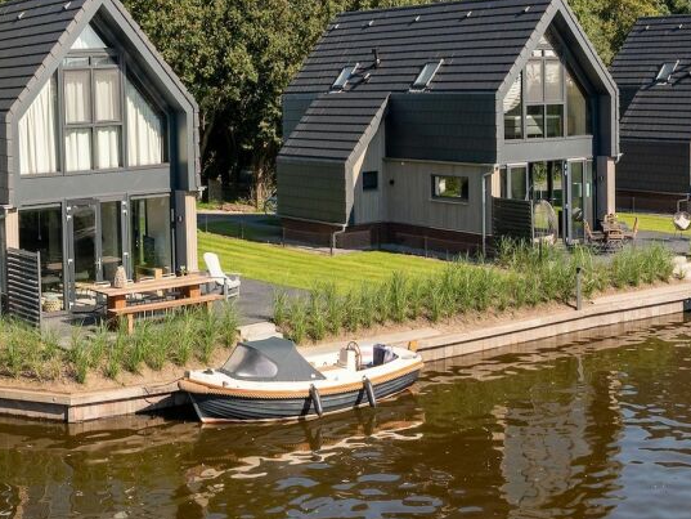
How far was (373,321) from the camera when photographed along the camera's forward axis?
98.6 ft

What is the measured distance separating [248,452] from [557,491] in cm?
568

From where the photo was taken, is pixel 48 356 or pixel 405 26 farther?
pixel 405 26

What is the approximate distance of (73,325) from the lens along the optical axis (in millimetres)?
29558

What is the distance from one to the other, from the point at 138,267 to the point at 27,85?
17.0 ft

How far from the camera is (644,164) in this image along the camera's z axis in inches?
1984

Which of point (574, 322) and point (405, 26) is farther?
point (405, 26)

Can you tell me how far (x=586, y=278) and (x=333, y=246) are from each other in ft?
32.3

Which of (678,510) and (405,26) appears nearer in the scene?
(678,510)

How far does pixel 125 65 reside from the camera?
32595 mm

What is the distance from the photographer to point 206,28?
168 feet

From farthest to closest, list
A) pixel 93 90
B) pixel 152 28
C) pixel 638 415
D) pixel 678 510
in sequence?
pixel 152 28, pixel 93 90, pixel 638 415, pixel 678 510

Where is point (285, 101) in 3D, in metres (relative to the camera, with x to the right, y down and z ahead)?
(-2.14, -5.70, 48.45)

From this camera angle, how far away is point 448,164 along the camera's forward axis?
40.3m

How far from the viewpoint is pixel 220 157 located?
57416 millimetres

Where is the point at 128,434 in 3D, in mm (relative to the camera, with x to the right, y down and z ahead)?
(-3910, 3179, 24748)

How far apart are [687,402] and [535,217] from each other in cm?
1338

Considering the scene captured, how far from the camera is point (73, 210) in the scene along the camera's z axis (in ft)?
105

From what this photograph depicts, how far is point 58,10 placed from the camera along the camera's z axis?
3235 cm

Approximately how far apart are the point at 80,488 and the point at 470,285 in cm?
1274

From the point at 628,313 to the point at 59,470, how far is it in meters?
16.6

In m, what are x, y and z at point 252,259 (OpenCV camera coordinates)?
(-2.67, 0.00, 39.41)

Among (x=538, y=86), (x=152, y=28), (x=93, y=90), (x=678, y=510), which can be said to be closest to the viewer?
(x=678, y=510)
